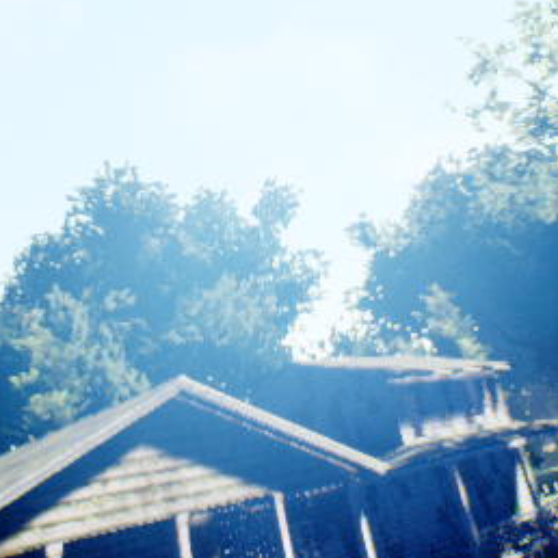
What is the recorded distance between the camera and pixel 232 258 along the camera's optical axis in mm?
52938

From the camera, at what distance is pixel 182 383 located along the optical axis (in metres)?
13.7

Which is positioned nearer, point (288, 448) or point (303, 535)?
point (288, 448)

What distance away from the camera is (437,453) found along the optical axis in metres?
25.5

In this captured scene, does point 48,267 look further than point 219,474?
Yes

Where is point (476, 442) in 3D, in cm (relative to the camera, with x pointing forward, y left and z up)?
(2786, -742, -584)

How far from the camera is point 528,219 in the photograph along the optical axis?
79724mm

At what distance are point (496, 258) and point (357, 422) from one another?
4825 centimetres

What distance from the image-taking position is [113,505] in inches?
494

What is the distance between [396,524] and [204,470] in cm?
1766

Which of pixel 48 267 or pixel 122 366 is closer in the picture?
pixel 122 366

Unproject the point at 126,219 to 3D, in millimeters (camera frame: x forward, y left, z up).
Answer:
(51733, 11422, 4677)

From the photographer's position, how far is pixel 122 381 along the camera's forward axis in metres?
42.7

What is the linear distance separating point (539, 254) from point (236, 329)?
47046 millimetres

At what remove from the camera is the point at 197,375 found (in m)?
48.9

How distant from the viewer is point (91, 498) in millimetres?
12300

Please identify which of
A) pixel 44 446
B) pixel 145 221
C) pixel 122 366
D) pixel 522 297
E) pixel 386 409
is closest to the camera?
pixel 44 446

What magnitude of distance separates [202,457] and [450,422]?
23.2 meters

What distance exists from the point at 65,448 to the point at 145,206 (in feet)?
132

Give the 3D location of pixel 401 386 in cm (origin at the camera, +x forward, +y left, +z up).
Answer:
(3321, -554, -457)

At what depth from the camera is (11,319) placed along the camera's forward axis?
45.8 meters

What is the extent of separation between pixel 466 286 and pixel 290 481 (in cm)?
6877

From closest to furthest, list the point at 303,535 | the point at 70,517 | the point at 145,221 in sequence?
the point at 70,517 < the point at 303,535 < the point at 145,221
